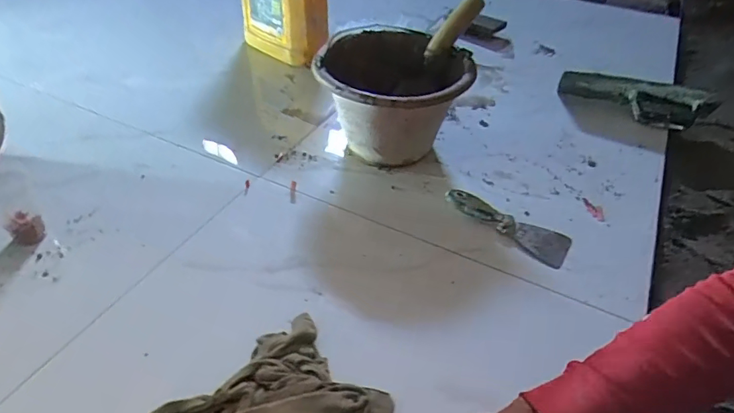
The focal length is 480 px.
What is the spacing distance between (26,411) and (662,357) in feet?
1.98

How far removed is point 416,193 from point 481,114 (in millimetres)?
297

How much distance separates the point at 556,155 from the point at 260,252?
21.69 inches

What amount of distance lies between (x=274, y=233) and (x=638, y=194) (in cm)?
59.7

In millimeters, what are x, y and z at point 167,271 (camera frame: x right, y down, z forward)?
(-270, 88, 648)

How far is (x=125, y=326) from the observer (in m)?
0.59

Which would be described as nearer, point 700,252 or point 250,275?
point 250,275

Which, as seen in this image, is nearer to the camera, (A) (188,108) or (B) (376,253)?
(B) (376,253)

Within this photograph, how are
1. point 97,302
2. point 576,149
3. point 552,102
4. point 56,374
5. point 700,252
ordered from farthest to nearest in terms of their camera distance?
point 552,102
point 576,149
point 700,252
point 97,302
point 56,374

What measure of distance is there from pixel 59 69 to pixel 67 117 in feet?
0.93

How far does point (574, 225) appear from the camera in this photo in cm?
73.1

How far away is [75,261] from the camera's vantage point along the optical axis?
0.65 metres

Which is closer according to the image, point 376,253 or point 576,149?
point 376,253

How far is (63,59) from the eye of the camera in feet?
3.67

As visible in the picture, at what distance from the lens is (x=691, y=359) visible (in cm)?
36.0

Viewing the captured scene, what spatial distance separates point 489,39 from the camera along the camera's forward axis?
1223 millimetres

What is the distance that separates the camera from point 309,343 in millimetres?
537

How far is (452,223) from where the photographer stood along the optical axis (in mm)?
707

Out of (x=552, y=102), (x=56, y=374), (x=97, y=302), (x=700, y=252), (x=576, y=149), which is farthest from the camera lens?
(x=552, y=102)

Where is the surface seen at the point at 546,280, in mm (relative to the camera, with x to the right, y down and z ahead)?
(246, 101, 657)

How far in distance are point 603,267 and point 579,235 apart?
0.06m

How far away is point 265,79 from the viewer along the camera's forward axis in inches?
45.70

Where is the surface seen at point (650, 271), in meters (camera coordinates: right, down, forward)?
(0.402, 0.091, 0.678)
